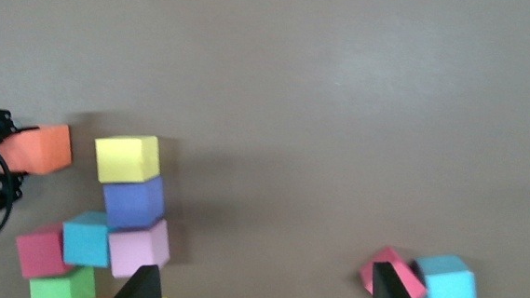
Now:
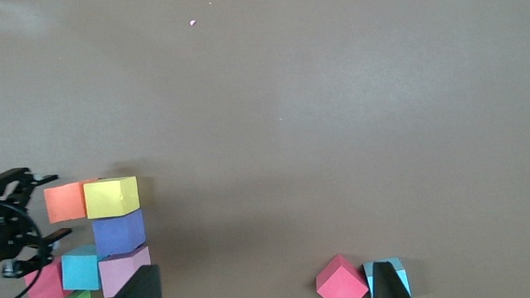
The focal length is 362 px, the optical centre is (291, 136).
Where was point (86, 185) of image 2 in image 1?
[99, 141]
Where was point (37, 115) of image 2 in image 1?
[41, 51]
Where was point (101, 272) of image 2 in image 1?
[111, 246]
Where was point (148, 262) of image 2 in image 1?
[165, 237]
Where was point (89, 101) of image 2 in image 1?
[107, 40]
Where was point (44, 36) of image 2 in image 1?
out of view
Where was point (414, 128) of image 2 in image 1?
[493, 109]
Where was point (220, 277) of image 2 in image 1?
[248, 262]
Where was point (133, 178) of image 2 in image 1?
[154, 138]
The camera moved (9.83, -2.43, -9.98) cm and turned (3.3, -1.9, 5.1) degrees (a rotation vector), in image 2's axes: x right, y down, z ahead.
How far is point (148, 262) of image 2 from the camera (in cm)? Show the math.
Same point in image 1: (165, 237)
Lens distortion: small
With the camera's turn undone = (165, 237) rotated by (-3.3, 1.9, -5.1) degrees = (187, 269)
Shift in x = 187 - 148 = 39 px
Pixels from centre = 187 - 291 = -104 px
Depth = (focal length * move right - pixels from centre * move ahead) / shift = (362 * 9.83 - (-104) * (-9.98)) / 39 = (3558.46 - 1037.92) / 39 = 2520.54 / 39 = 64.6 cm
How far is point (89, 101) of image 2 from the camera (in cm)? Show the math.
Same point in image 1: (107, 40)
Lens distortion: small
With the camera's turn undone = (107, 40) rotated by (-3.3, 1.9, -5.1) degrees = (117, 79)
Shift in x = 117 - 89 = 28 px
Pixels from centre = 117 - 291 = -174 px
Depth = (focal length * move right - pixels from centre * move ahead) / shift = (362 * 9.83 - (-174) * (-9.98)) / 28 = (3558.46 - 1736.52) / 28 = 1821.94 / 28 = 65.1 cm
